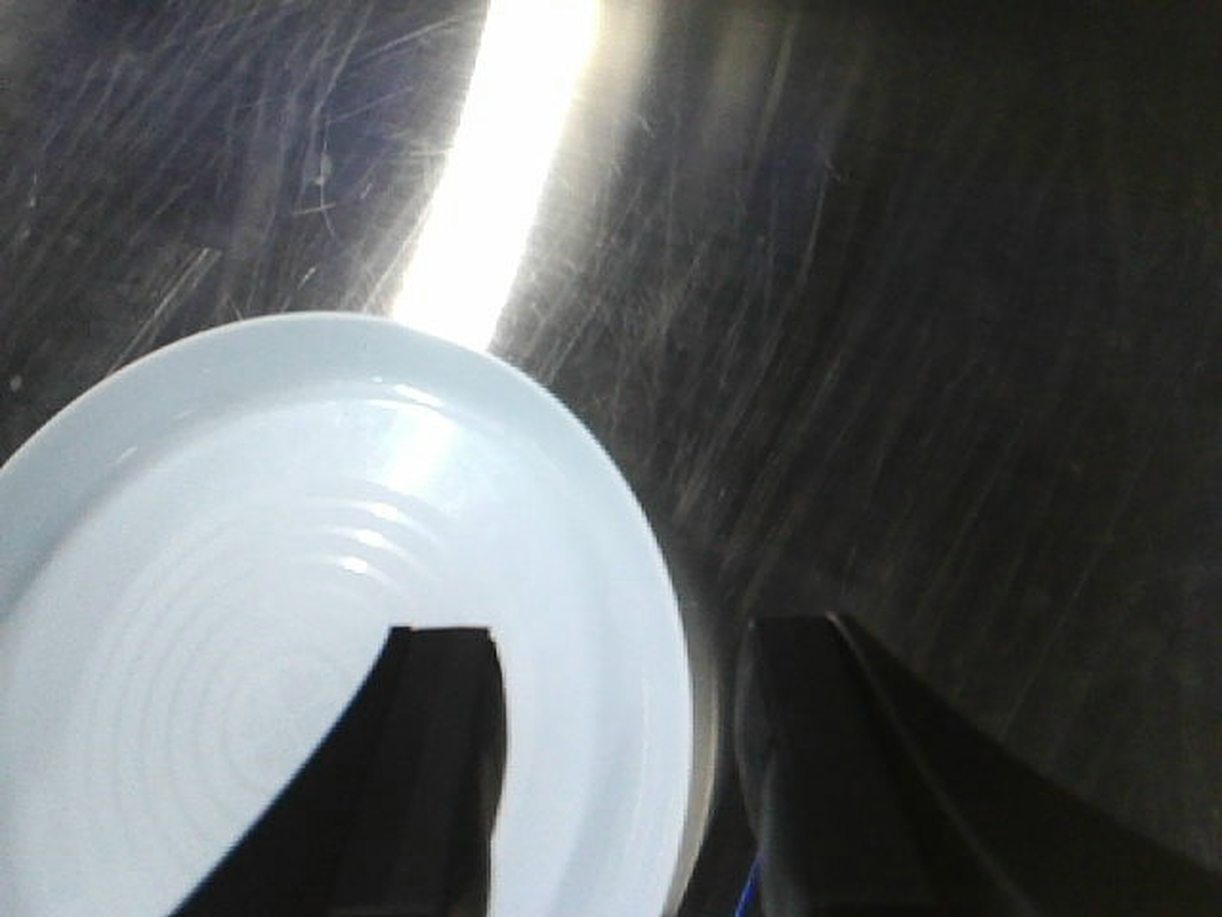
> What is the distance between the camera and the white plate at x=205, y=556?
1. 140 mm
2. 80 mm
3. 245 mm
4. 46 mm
3.
